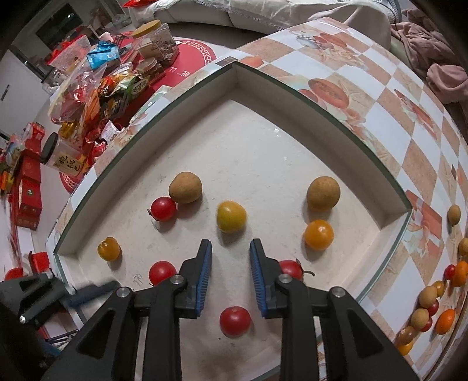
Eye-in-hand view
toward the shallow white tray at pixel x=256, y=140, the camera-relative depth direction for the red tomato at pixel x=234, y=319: farther
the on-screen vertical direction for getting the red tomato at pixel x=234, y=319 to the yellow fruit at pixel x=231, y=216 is up
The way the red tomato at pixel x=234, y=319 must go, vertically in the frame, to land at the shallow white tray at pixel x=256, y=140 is up.
